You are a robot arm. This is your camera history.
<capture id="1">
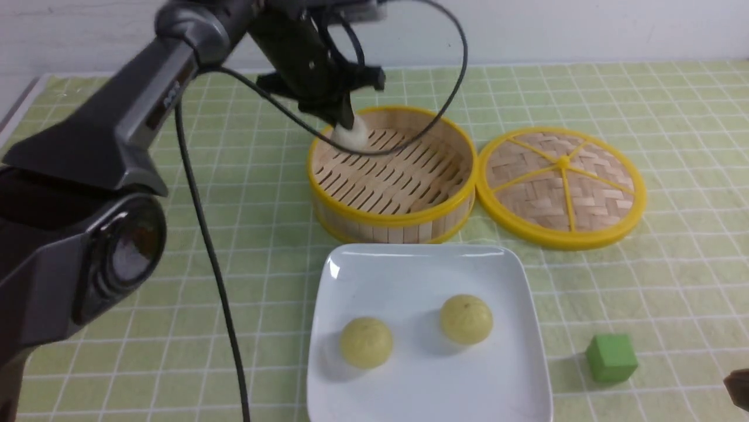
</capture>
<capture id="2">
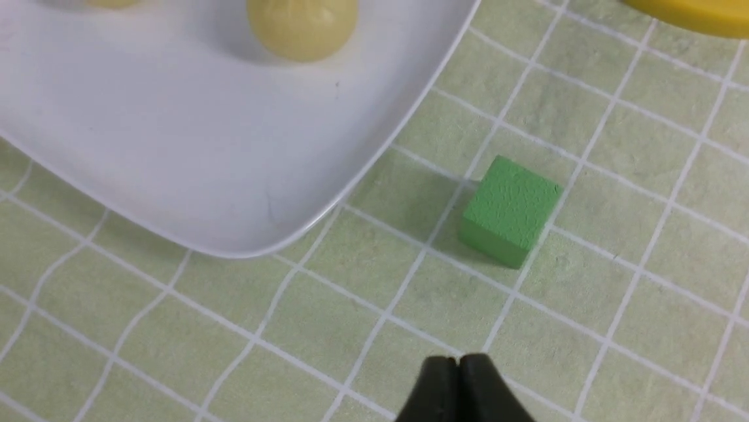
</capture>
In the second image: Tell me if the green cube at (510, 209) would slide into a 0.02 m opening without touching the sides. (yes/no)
no
